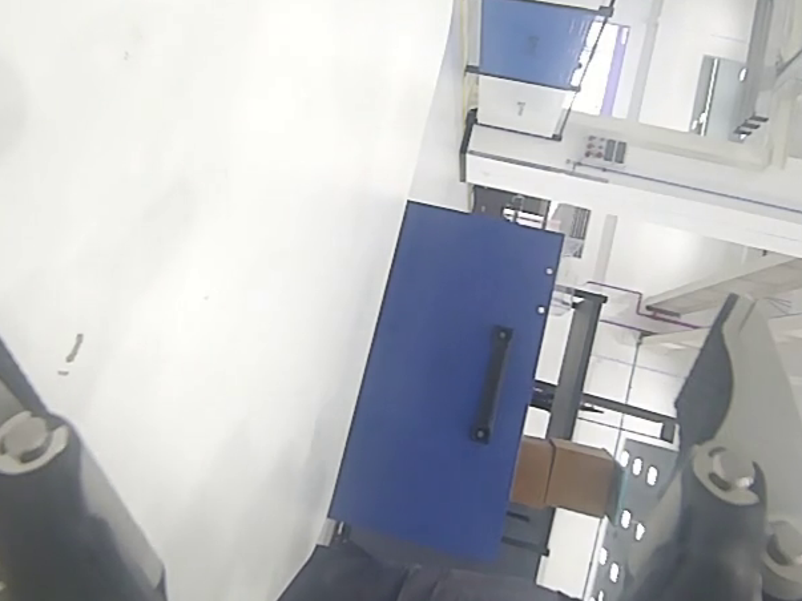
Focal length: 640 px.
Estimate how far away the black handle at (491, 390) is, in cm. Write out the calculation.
True span: about 14.0 cm
Opposite edges: (480, 441), (505, 326)
Apparent span = sqrt((505 - 480)^2 + (441 - 326)^2) = 118 px
Distance = focal length * true span / apparent span = 640 * 14.0 / 118 = 75.9 cm
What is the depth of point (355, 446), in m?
0.767
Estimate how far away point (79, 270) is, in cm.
16.5
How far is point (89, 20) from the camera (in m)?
0.146
